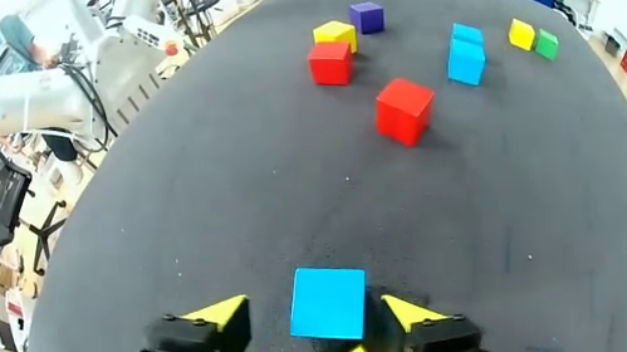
Input: Does the blue cube at (x=328, y=308) measure less than 3 in from side to side?
Output: Yes.
Input: Camera distance of the purple cube at (x=367, y=15), in inches? Just the number.
Output: 9.4
Input: how far between the purple cube at (x=367, y=15) and the red cube at (x=406, y=101)
Use inches. Just the number.
Output: 6.7
